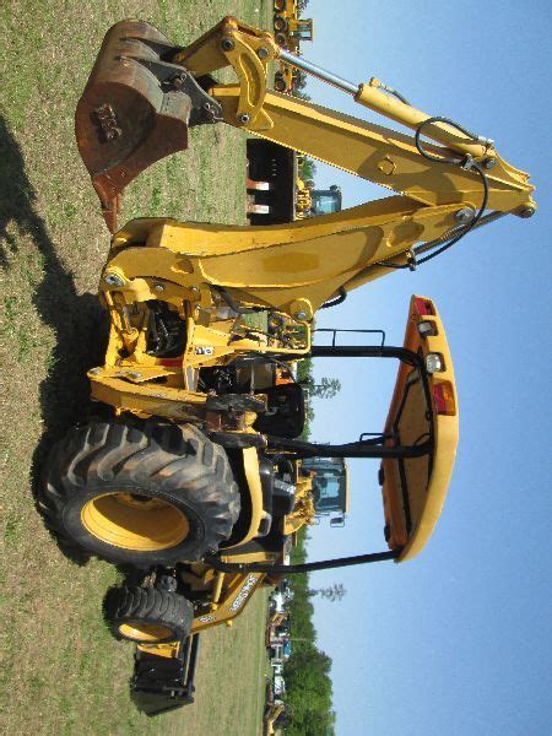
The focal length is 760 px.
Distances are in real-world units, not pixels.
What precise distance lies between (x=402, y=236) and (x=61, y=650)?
425cm

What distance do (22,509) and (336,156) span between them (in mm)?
3364

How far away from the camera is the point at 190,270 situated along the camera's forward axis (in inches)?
209

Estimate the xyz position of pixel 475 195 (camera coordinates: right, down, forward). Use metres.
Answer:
(1.29, -1.11, 4.91)

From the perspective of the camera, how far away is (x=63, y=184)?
22.4 ft

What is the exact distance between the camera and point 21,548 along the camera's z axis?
5.56 metres

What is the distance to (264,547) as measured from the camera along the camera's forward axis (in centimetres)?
699

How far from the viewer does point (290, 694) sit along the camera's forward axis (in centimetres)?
5022

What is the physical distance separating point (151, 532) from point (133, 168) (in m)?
3.11

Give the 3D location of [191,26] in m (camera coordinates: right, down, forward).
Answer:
(-1.30, -5.30, 11.80)

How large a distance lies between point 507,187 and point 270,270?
165 cm

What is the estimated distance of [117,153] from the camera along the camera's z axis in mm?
4664

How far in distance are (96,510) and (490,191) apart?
12.8 ft

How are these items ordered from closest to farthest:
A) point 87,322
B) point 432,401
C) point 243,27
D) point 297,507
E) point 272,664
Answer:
point 243,27
point 432,401
point 87,322
point 297,507
point 272,664

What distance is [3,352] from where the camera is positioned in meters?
5.49

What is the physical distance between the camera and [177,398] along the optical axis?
18.1 feet

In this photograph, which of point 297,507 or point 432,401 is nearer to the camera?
point 432,401

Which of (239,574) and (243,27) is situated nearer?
(243,27)

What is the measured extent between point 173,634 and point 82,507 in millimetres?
2333

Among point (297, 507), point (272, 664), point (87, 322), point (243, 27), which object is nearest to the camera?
point (243, 27)

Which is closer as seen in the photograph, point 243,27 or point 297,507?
point 243,27

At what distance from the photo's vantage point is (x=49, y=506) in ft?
18.7

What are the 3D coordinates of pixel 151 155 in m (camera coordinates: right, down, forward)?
(-0.76, -1.30, 4.66)
